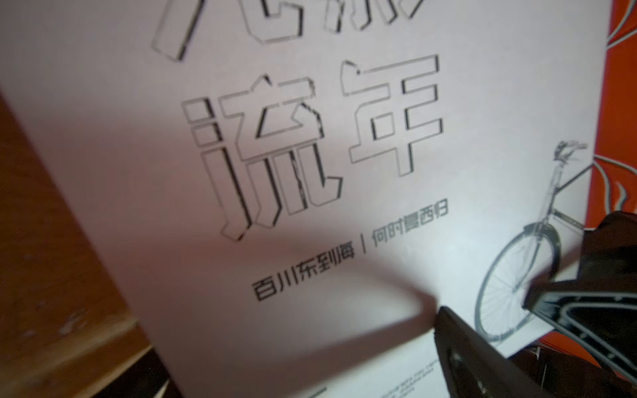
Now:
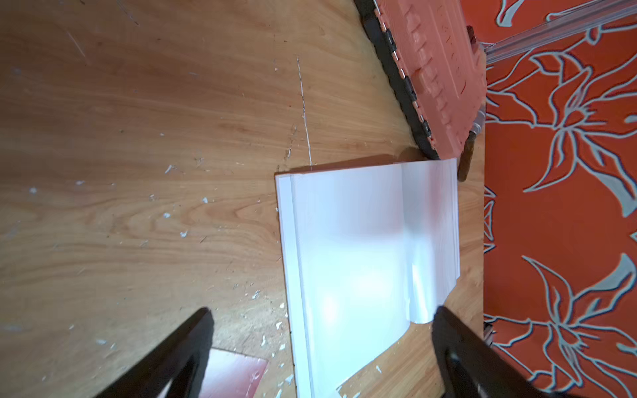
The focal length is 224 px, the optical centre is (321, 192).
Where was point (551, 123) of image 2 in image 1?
out of view
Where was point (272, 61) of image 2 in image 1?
out of view
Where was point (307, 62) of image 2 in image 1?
out of view
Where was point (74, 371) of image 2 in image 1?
out of view
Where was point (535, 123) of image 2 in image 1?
out of view
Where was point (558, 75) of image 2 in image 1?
out of view
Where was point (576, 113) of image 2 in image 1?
out of view
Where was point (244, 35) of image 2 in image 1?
out of view
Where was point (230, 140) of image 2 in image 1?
out of view
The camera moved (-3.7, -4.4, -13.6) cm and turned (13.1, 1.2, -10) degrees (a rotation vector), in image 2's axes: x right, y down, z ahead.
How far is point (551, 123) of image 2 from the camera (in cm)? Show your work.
Same point in image 1: out of view, so can't triangulate
Estimated depth ≈ 54.0 cm
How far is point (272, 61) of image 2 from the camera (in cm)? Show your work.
Same point in image 1: out of view, so can't triangulate
Estimated depth ≈ 20.7 cm
